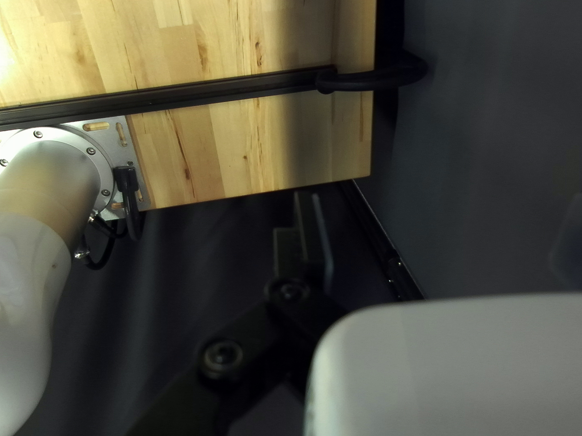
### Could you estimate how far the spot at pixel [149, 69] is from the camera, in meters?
0.444 m

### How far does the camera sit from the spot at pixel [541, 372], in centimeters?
6.8 cm

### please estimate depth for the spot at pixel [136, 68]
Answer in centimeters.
44.1 cm

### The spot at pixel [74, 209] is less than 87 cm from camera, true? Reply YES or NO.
YES

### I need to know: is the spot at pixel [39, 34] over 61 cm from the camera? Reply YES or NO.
NO

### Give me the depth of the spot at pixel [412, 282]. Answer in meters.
0.654 m

